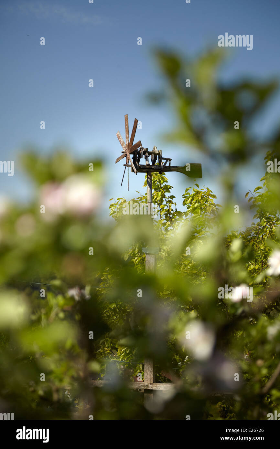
What is the direct line distance between the wooden blade located at (126, 130) and the wooden post located at (149, 268)?
~6.2 ft
Ignore everything else; how wide is the wooden windmill located at (149, 170)?
~2.8 ft
camera to the wooden crossbeam located at (154, 387) distance pls
~11.8 ft
Need depth of the wooden blade located at (126, 130) from the camera.
~14.9 ft
How about the wooden post located at (149, 268), does it exceed 0.62 ft across?
no
distance from camera to the wooden post located at (149, 268)?
~10.9 ft
